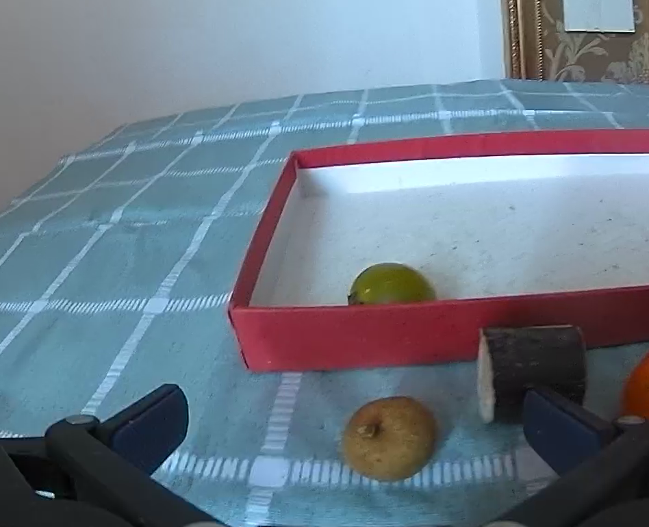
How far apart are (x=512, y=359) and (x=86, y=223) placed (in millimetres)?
352

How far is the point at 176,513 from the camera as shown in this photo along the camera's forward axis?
0.217 ft

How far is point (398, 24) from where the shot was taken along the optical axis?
2.758 feet

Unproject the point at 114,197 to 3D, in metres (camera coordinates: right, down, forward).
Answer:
(-0.189, -0.059, 0.431)

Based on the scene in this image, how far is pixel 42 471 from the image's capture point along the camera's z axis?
0.084m

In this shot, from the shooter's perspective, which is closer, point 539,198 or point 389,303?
point 389,303

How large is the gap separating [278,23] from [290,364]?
29.92 inches

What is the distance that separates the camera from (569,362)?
152 mm

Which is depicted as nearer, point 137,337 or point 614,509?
point 614,509

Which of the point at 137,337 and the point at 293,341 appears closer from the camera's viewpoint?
the point at 293,341

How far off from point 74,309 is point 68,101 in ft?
2.280

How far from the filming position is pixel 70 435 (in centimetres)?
8.5

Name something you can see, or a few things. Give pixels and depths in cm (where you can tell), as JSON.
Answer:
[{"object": "brown pear-like fruit", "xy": [389, 436], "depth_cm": 14.8}, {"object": "red box", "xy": [541, 315]}, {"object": "green citrus", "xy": [392, 284], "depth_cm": 20.0}]

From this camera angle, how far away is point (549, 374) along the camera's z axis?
152mm

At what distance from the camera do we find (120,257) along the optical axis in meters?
0.326

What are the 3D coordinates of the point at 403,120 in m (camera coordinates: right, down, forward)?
(0.081, -0.149, 0.513)

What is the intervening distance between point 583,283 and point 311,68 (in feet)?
2.420

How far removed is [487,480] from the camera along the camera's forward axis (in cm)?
14.9
